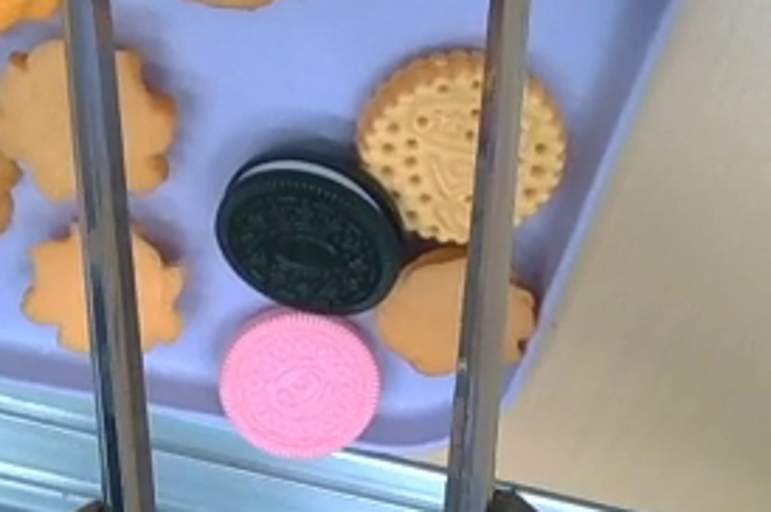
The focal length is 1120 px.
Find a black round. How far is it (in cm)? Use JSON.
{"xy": [310, 229], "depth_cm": 26.4}
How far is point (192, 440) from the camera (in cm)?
34.6
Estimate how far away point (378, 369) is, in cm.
30.6
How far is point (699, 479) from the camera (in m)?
0.34
